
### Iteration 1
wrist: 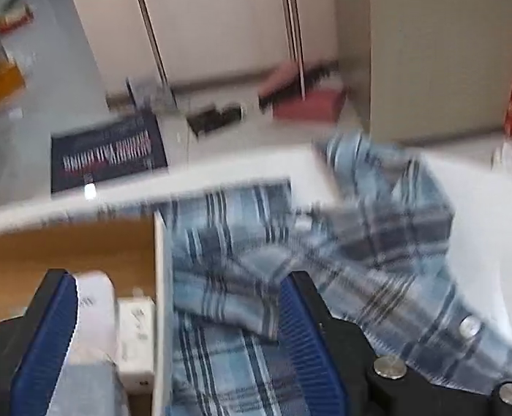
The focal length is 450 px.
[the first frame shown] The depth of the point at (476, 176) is 36.4 centimetres.

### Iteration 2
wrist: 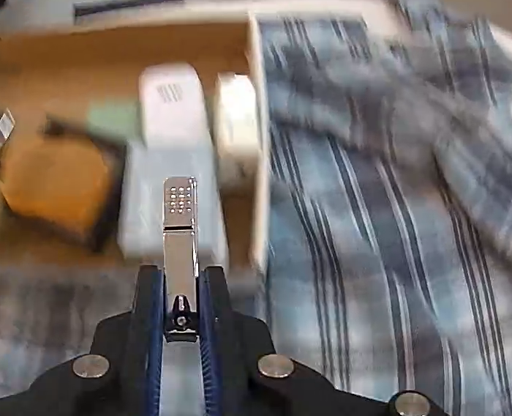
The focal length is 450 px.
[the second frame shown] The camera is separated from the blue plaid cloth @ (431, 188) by 27.7 centimetres.
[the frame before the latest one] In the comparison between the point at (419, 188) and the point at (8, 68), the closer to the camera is the point at (419, 188).
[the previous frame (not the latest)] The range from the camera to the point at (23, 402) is 7.2 centimetres.
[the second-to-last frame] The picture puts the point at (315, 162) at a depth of 40.0 centimetres.
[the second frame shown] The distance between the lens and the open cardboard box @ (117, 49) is 31.2 centimetres.
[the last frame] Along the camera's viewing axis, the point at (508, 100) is 28.8 centimetres out.
